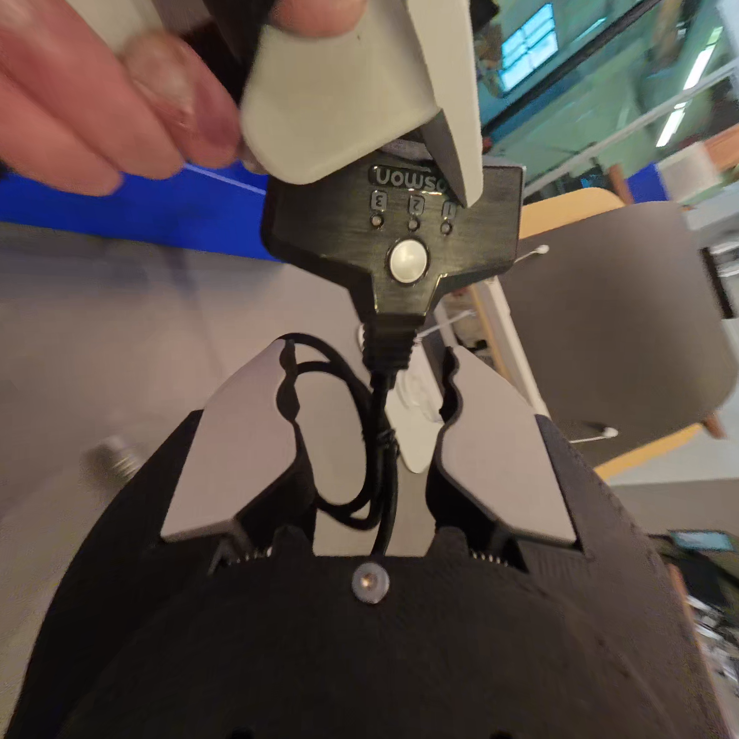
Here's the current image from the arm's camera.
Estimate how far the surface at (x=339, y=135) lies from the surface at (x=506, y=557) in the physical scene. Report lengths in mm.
104 millimeters
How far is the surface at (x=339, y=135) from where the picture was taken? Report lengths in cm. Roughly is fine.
8 centimeters
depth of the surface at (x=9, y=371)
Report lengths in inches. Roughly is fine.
7 inches
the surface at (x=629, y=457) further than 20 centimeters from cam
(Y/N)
Y
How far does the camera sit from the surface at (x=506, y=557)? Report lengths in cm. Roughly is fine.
6 centimeters
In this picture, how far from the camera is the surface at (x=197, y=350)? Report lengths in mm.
255 millimeters
